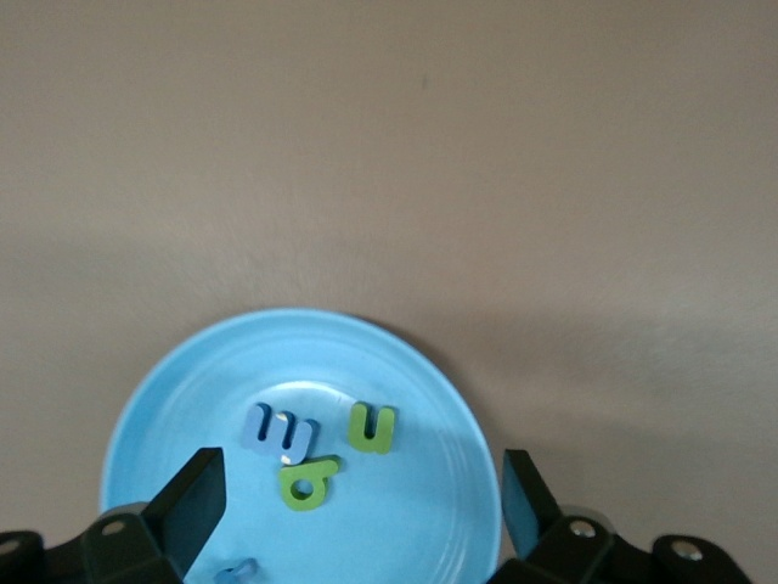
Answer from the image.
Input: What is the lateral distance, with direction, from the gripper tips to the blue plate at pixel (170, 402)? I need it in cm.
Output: 11 cm to the left
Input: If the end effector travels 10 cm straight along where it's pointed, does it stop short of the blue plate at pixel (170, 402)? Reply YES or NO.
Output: NO
